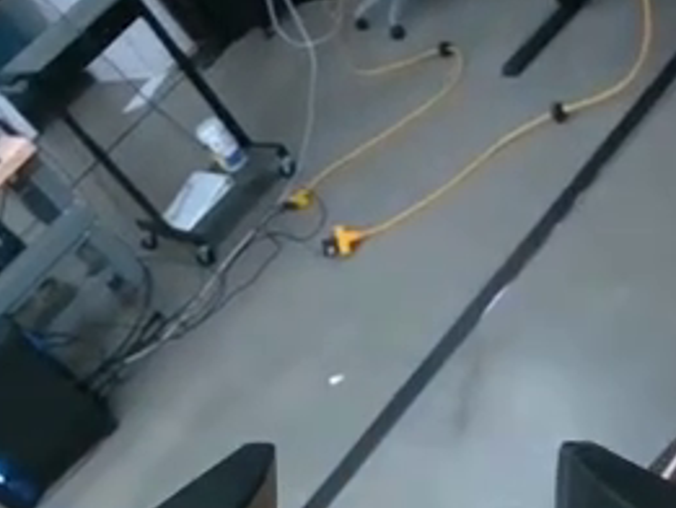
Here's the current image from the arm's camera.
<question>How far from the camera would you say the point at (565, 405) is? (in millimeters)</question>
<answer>approx. 1845 millimeters</answer>
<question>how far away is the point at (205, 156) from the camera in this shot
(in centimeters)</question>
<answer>approx. 364.6 centimeters</answer>
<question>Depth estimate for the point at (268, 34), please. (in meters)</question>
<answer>approx. 4.953 meters</answer>
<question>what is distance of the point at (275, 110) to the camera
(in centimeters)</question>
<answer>approx. 406.9 centimeters</answer>
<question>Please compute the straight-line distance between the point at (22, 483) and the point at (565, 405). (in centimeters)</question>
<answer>approx. 180.4 centimeters</answer>
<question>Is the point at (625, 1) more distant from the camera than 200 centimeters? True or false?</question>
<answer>true</answer>
